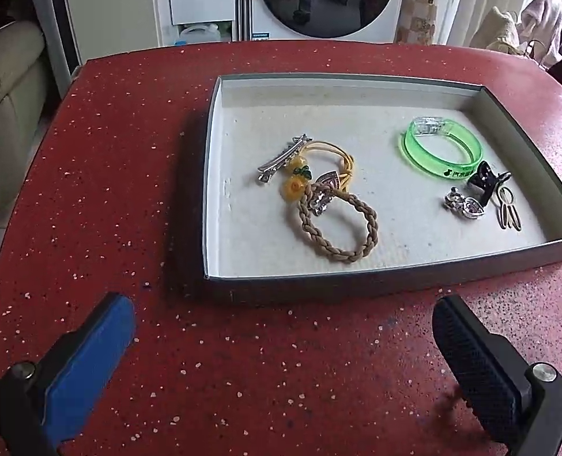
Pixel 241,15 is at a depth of 95.2cm.
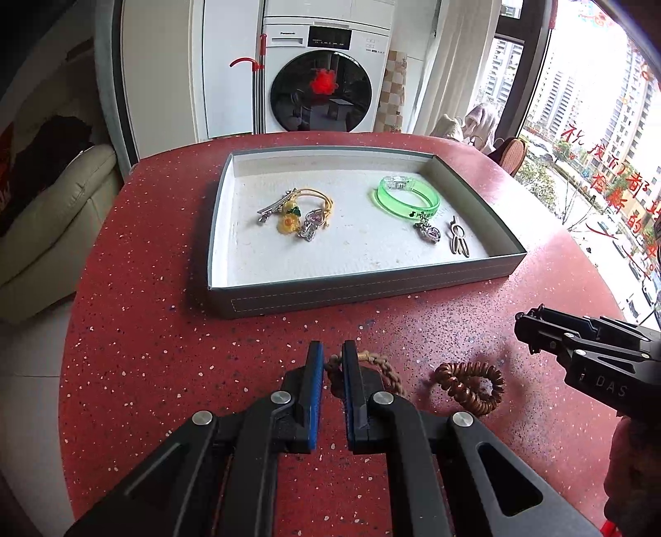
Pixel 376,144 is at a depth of 41.1cm.
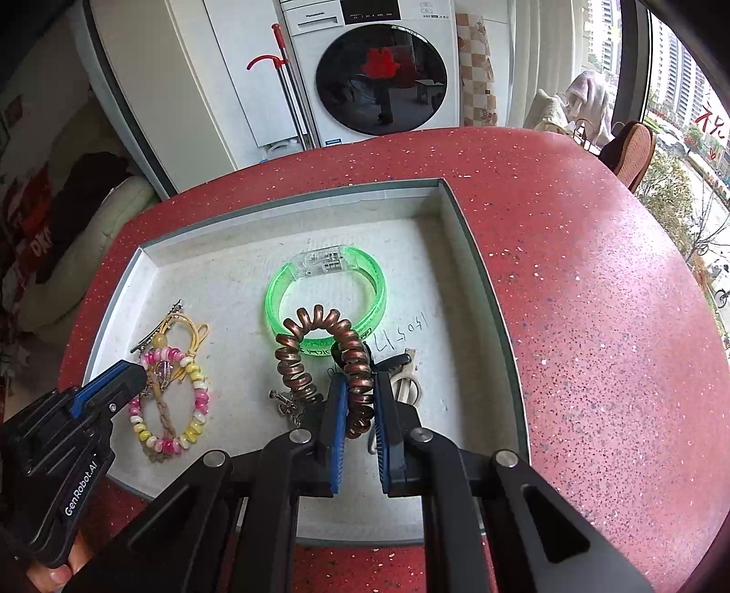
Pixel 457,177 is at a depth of 23.8cm.
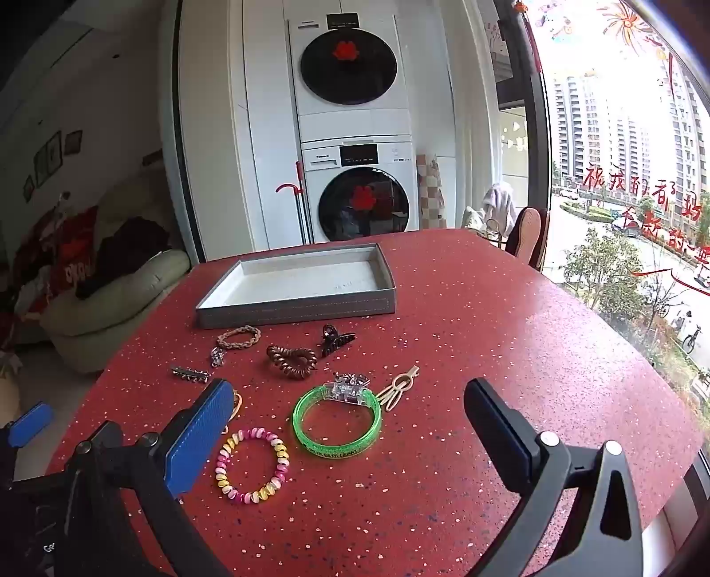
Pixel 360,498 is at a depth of 15.5cm.
